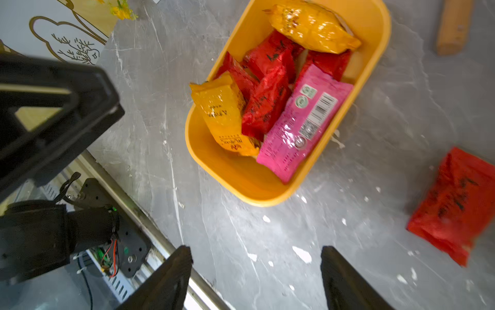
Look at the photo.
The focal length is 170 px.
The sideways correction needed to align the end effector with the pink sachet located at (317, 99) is 0.073 meters right.
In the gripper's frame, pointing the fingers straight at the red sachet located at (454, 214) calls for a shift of 0.196 meters right and 0.035 meters down.
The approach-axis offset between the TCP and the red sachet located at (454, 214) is 0.066 meters.
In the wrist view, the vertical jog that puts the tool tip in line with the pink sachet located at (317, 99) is 0.053 meters up.
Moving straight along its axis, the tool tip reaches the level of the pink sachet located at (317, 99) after 0.141 meters.
